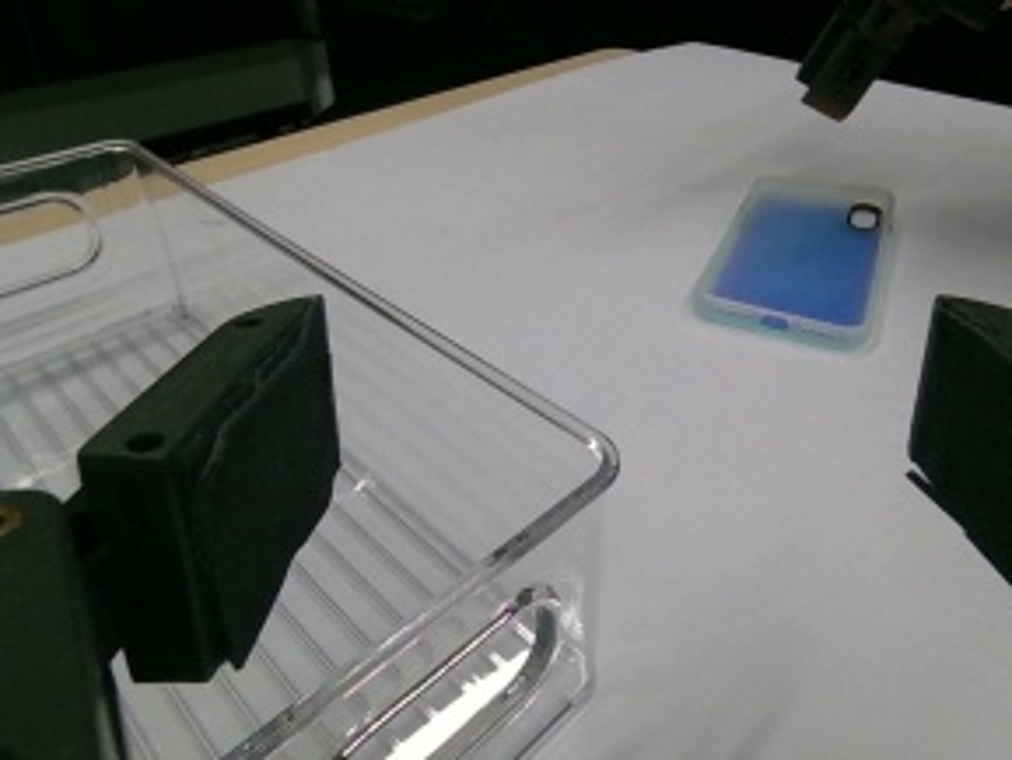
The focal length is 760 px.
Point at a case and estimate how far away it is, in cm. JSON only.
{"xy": [803, 264], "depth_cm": 36.0}
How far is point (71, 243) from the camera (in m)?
0.38
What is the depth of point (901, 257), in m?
0.37
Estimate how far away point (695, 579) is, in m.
0.21
